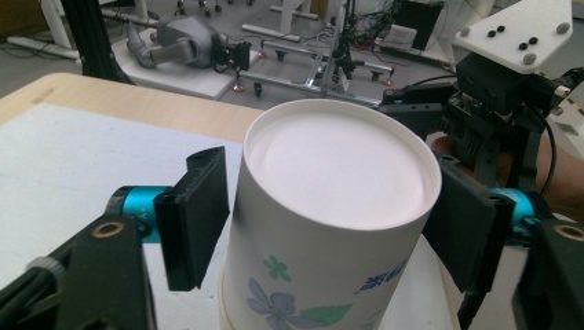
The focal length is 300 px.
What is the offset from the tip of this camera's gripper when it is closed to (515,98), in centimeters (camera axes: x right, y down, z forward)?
(12.5, -4.6, 6.7)

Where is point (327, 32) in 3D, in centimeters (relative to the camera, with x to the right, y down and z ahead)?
(32.5, -118.4, 267.9)

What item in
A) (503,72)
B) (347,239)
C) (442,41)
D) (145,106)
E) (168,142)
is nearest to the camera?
(347,239)

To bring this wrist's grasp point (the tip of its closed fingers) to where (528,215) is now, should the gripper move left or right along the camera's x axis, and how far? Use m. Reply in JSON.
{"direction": "right", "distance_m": 0.051}

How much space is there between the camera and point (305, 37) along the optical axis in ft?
8.14

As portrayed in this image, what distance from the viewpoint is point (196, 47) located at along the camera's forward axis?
1618 millimetres

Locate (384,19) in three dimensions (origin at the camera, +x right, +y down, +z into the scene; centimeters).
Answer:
(80.3, -123.0, 253.7)

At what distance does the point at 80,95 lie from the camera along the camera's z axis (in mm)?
433

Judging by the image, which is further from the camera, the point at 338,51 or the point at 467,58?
the point at 338,51

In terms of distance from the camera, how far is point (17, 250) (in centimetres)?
23.9

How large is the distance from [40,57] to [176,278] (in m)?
2.22

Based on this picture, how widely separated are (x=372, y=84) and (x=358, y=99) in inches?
15.47

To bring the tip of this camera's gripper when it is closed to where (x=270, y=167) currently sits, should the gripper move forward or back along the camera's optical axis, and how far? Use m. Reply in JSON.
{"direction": "back", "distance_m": 0.030}

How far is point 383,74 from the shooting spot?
211.2 centimetres

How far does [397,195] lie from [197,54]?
5.751 feet

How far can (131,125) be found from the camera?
379 millimetres

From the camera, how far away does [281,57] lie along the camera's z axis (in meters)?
2.12

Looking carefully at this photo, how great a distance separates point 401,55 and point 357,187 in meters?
2.76

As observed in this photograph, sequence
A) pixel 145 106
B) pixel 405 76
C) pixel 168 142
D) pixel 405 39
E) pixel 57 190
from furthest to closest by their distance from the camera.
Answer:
1. pixel 405 39
2. pixel 405 76
3. pixel 145 106
4. pixel 168 142
5. pixel 57 190

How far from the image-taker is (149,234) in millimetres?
77

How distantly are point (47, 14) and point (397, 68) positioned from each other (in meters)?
2.24

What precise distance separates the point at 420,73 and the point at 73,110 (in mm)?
2351

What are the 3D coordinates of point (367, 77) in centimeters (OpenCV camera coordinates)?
(52.9, -59.8, 207.2)

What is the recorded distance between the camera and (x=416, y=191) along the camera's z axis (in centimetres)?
8.1

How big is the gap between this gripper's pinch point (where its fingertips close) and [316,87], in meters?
1.71

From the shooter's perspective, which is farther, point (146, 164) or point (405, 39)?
point (405, 39)

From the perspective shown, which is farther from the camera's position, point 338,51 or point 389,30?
point 389,30
